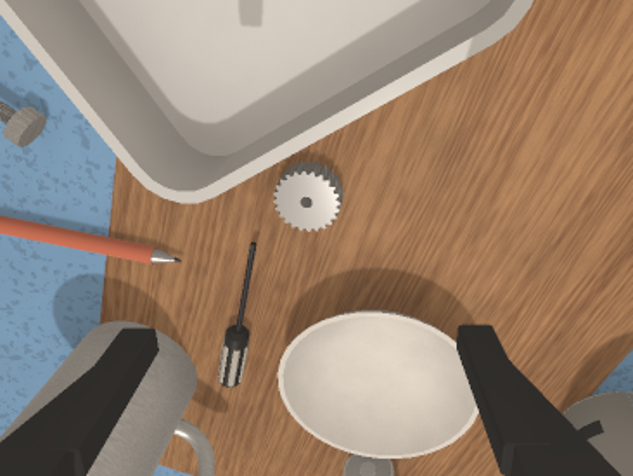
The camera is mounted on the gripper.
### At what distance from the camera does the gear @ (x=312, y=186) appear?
23.5 cm.

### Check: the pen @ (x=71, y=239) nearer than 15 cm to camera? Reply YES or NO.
NO.

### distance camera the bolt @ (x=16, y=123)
24.3 cm.

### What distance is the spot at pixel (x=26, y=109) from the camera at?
24.7 cm.

